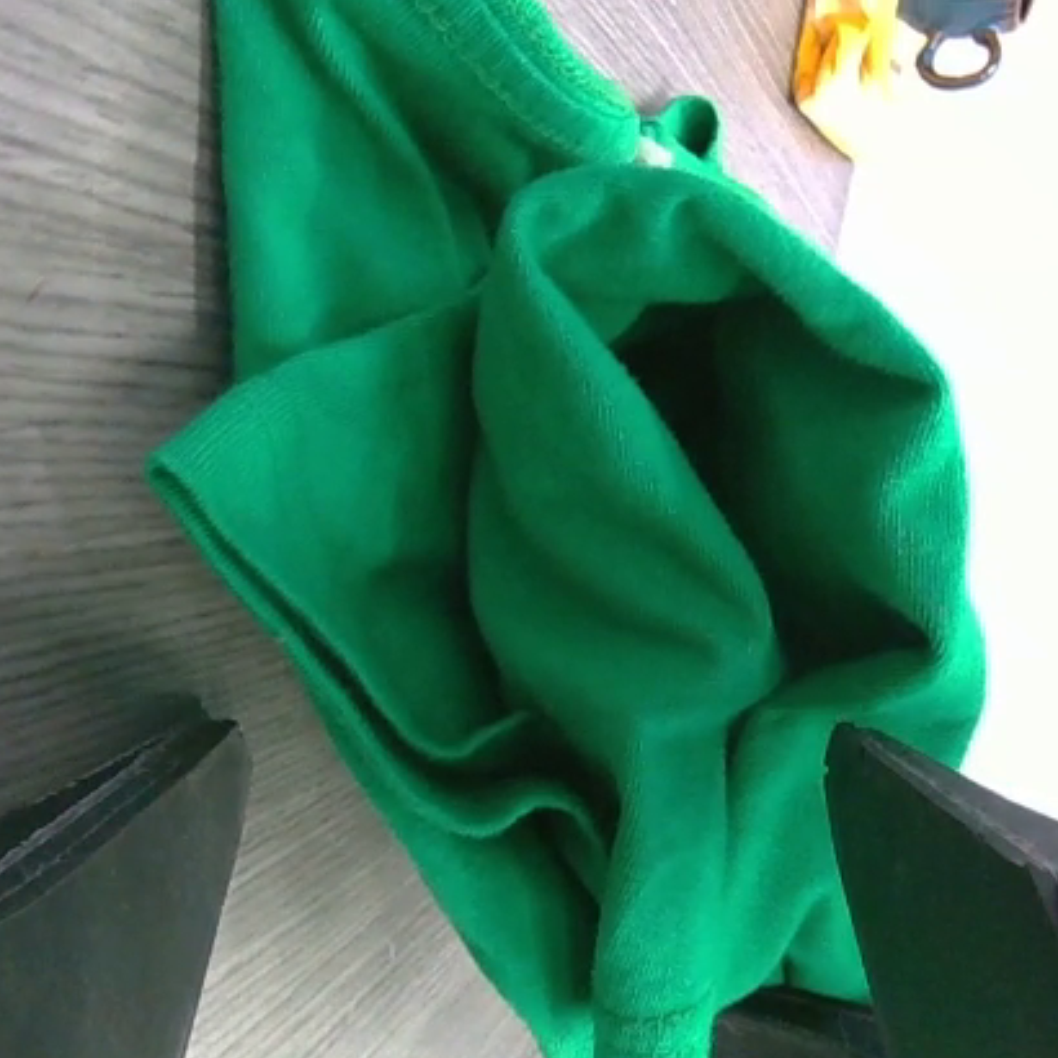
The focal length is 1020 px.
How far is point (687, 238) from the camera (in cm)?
12.5
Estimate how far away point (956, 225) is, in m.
0.647
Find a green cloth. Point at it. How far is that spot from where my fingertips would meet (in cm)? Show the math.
Where the fingertips would meet: at (532, 746), depth ≈ 14.9 cm
Green cloth: at (571, 473), depth ≈ 13.0 cm
Ahead = object depth − fingertip depth = 13.0 − 14.9 = -1.9 cm
Right of the fingertips ≈ 0.5 cm
Down from the fingertips ≈ -3.7 cm
Distance = √(ahead² + right² + down²) = √((-1.9)² + 0.5² + (-3.7)²) = 4.2 cm
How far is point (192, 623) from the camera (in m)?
0.144
